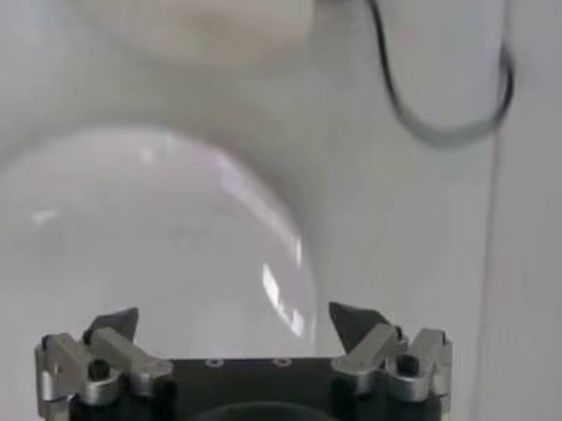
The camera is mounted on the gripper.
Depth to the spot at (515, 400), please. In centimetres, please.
Roughly 53.2 cm

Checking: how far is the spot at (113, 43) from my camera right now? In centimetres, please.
Roughly 38.6 cm

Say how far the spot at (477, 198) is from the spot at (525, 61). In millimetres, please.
Roughly 167 mm

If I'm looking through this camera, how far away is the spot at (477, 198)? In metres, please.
Roughly 0.526 m

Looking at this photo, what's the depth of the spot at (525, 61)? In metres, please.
Roughly 0.556 m

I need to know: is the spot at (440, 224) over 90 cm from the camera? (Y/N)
N

